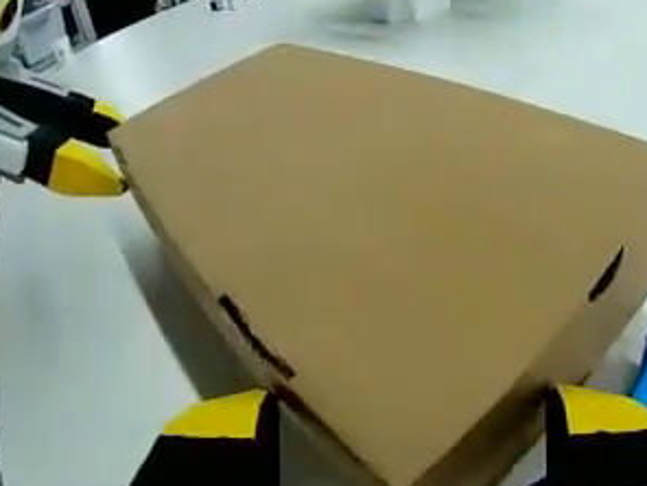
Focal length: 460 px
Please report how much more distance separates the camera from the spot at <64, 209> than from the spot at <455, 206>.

Just about 0.290 m.

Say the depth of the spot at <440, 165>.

I'd estimate 0.154 m.

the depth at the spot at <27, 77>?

It's roughly 0.266 m from the lens.

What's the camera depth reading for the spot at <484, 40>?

0.492 m or so.

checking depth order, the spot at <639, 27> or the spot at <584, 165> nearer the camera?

The spot at <584, 165> is nearer.

